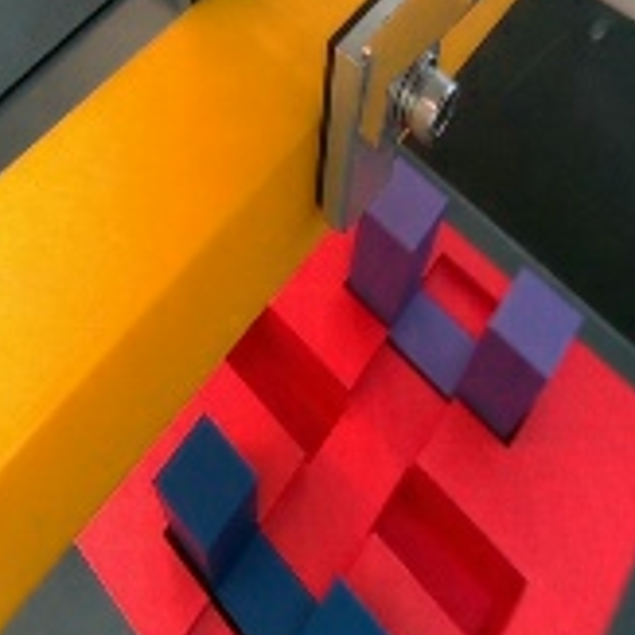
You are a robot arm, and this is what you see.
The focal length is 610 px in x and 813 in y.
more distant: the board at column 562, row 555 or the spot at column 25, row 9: the spot at column 25, row 9
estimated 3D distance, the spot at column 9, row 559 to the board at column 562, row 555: 264 mm
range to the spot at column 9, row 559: 99 mm
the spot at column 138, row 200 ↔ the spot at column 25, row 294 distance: 23 mm
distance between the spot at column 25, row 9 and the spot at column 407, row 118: 425 mm
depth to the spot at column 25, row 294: 95 mm
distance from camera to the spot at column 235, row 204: 107 mm
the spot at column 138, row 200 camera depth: 105 mm
